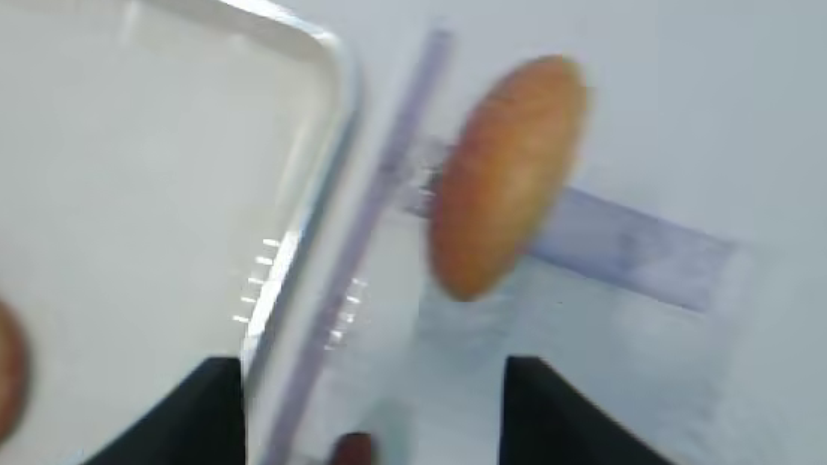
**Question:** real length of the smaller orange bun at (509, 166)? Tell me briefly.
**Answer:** That's around 87 millimetres.

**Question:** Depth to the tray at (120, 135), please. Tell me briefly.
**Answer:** About 314 millimetres.

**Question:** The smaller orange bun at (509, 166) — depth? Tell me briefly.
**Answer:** That's 229 millimetres.

